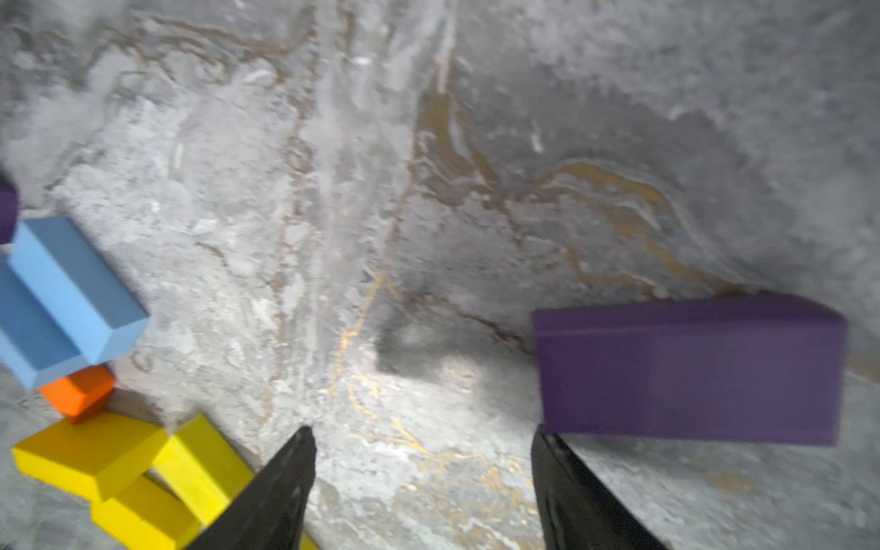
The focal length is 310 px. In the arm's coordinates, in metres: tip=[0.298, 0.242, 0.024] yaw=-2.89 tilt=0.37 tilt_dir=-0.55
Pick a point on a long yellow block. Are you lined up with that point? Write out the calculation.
Long yellow block: pixel (145, 516)
Spot straight below the gripper: (442, 409)
Error right in the picture ≈ -0.158 m
Error up in the picture ≈ -0.083 m
Picture right, in the arm's axes = (cos(yaw), sin(yaw)) = (cos(-2.89), sin(-2.89)) = (-0.969, -0.249)
Picture up, in the arm's axes = (-sin(yaw), cos(yaw)) = (0.249, -0.969)
Move = error right * picture right + error up * picture up = -0.158 * (-0.969, -0.249) + (-0.083) * (0.249, -0.969) = (0.132, 0.120) m
Target = tip + move = (0.298, 0.242) + (0.132, 0.120) = (0.430, 0.362) m
Distance to move = sqrt(0.132^2 + 0.120^2) = 0.178 m
Lined up (within 0.02 m)? 0.178 >= 0.02, so no
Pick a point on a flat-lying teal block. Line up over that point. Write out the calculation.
Flat-lying teal block: pixel (62, 270)
Spot straight below the gripper: (442, 409)
Error right in the picture ≈ -0.165 m
Error up in the picture ≈ 0.041 m
Picture right, in the arm's axes = (cos(yaw), sin(yaw)) = (cos(-2.89), sin(-2.89)) = (-0.969, -0.249)
Picture up, in the arm's axes = (-sin(yaw), cos(yaw)) = (0.249, -0.969)
Move = error right * picture right + error up * picture up = -0.165 * (-0.969, -0.249) + 0.041 * (0.249, -0.969) = (0.170, 0.001) m
Target = tip + move = (0.298, 0.242) + (0.170, 0.001) = (0.468, 0.243) m
Distance to move = sqrt(0.170^2 + 0.001^2) = 0.170 m
Lined up to begin with (within 0.02 m)? 0.170 >= 0.02, so no
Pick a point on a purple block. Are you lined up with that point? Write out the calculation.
Purple block: pixel (725, 369)
Spot straight below the gripper: (442, 409)
Error right in the picture ≈ 0.071 m
Error up in the picture ≈ 0.033 m
Picture right, in the arm's axes = (cos(yaw), sin(yaw)) = (cos(-2.89), sin(-2.89)) = (-0.969, -0.249)
Picture up, in the arm's axes = (-sin(yaw), cos(yaw)) = (0.249, -0.969)
Move = error right * picture right + error up * picture up = 0.071 * (-0.969, -0.249) + 0.033 * (0.249, -0.969) = (-0.061, -0.050) m
Target = tip + move = (0.298, 0.242) + (-0.061, -0.050) = (0.237, 0.192) m
Distance to move = sqrt((-0.061)^2 + (-0.050)^2) = 0.079 m
Lined up (within 0.02 m)? 0.079 >= 0.02, so no
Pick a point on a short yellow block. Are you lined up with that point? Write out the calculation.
Short yellow block: pixel (90, 457)
Spot straight below the gripper: (442, 409)
Error right in the picture ≈ -0.162 m
Error up in the picture ≈ -0.041 m
Picture right, in the arm's axes = (cos(yaw), sin(yaw)) = (cos(-2.89), sin(-2.89)) = (-0.969, -0.249)
Picture up, in the arm's axes = (-sin(yaw), cos(yaw)) = (0.249, -0.969)
Move = error right * picture right + error up * picture up = -0.162 * (-0.969, -0.249) + (-0.041) * (0.249, -0.969) = (0.147, 0.080) m
Target = tip + move = (0.298, 0.242) + (0.147, 0.080) = (0.445, 0.322) m
Distance to move = sqrt(0.147^2 + 0.080^2) = 0.167 m
Lined up (within 0.02 m)? 0.167 >= 0.02, so no
